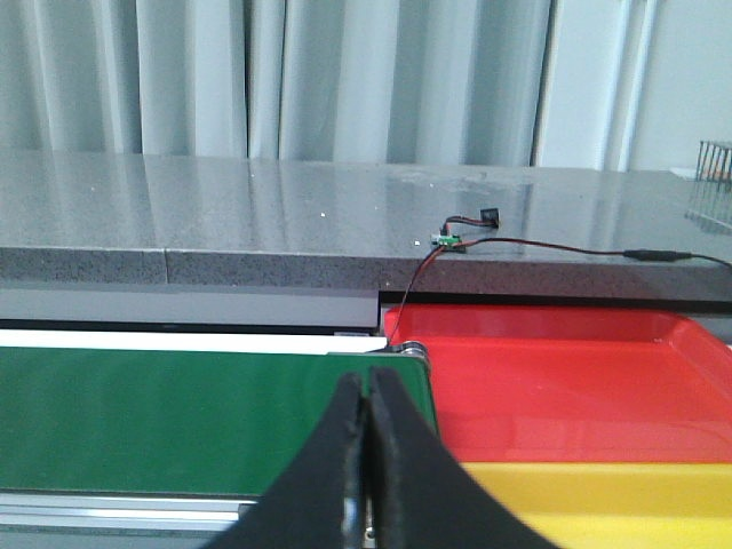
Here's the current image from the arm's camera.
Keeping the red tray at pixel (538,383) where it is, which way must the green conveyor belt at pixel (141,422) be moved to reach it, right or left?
right
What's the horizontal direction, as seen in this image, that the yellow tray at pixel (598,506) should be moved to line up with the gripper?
left
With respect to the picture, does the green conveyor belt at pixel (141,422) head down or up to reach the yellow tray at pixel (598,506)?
down
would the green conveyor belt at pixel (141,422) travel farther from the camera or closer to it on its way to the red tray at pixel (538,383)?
farther
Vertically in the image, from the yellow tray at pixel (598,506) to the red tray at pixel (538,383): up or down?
up
